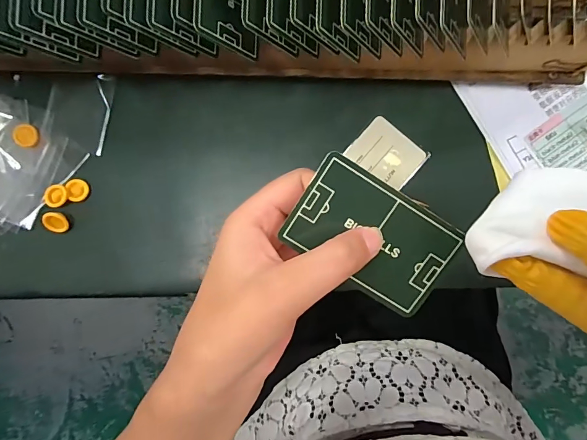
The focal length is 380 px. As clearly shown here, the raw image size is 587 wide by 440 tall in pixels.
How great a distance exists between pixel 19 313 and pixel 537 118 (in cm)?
143.6

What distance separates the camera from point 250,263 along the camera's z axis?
0.184 meters

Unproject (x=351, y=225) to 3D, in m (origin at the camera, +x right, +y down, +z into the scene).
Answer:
(0.030, 0.003, 0.190)

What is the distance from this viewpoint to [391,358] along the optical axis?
1.311 ft

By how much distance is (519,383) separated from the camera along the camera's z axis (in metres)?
1.007

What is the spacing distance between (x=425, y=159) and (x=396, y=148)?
0.025 metres

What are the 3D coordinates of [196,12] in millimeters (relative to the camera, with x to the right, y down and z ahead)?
(-56, -122, 222)

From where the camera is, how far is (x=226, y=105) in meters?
0.331

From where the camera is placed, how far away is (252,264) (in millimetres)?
183

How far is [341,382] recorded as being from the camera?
0.388m

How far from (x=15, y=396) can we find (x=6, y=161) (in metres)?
1.130

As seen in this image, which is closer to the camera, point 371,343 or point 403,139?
point 403,139

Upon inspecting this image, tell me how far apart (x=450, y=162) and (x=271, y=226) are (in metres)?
0.195

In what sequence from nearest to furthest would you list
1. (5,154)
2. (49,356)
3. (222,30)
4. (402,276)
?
(402,276)
(222,30)
(5,154)
(49,356)

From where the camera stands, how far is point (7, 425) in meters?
1.165

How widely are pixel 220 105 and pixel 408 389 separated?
326mm

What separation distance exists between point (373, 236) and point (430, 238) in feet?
0.101

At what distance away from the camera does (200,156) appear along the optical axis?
1.105 feet

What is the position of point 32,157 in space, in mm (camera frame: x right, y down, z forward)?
(-234, -56, 346)

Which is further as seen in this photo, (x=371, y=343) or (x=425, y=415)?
(x=371, y=343)

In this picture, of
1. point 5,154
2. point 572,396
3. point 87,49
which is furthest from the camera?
point 572,396

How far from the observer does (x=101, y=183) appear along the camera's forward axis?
13.34 inches

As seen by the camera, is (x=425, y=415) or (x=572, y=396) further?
(x=572, y=396)
